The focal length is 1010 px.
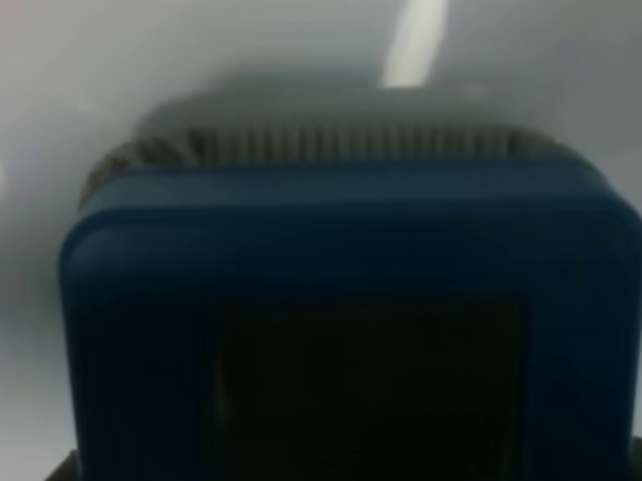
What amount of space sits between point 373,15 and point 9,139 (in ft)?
0.152

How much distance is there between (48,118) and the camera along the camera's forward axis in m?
0.123

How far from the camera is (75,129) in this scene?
0.124 m

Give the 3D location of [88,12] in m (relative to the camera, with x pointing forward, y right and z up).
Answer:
(0.119, -0.027, 0.026)

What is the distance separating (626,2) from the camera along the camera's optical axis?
0.124 metres

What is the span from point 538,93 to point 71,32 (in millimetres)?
57

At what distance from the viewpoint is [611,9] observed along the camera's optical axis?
125 millimetres

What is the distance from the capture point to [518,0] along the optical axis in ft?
0.406

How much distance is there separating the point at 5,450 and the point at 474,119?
0.077m

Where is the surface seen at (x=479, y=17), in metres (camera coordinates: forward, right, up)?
(0.124, 0.019, 0.027)

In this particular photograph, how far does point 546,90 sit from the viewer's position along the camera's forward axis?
0.417 feet

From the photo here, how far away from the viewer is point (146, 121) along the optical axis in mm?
124

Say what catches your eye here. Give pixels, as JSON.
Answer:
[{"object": "eraser", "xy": [359, 372]}]

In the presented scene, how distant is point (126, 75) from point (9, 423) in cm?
5.1

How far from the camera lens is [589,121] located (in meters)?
0.129
